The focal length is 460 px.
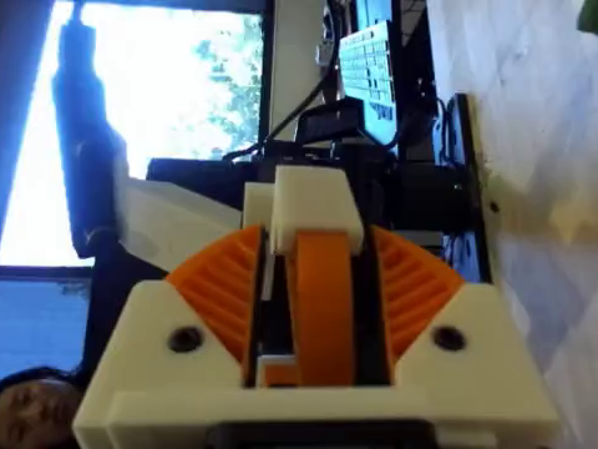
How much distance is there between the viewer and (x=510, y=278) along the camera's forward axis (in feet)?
1.12

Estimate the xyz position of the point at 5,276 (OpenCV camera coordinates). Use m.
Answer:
(-1.490, 0.262, 2.355)

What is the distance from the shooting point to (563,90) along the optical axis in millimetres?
281

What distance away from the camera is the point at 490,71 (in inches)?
15.15

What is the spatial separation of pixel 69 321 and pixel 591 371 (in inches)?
98.56

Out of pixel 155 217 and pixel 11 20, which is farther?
pixel 11 20

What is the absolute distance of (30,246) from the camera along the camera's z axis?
2450 millimetres

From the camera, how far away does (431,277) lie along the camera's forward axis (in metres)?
0.16

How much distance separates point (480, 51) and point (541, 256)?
0.677 feet

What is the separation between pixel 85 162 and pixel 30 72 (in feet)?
9.35

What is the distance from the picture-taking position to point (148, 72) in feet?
9.30

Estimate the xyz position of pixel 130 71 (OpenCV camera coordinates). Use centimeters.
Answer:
(-104.0, -94.3, 282.2)

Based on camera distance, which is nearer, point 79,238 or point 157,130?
point 79,238

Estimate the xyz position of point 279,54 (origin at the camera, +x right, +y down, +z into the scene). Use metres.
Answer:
(-0.121, -1.071, 2.854)

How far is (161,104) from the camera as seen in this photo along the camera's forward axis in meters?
2.81

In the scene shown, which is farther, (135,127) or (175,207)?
(135,127)

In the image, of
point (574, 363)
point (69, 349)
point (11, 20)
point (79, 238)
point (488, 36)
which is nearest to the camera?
point (574, 363)

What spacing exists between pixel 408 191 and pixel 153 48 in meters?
2.86

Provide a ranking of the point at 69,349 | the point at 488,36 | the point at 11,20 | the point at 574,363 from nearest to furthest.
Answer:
the point at 574,363 → the point at 488,36 → the point at 69,349 → the point at 11,20

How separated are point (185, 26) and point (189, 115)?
23.32 inches

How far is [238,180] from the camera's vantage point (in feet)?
1.04

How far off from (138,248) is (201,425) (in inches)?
8.51

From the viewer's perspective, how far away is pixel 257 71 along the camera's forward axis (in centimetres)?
289.4
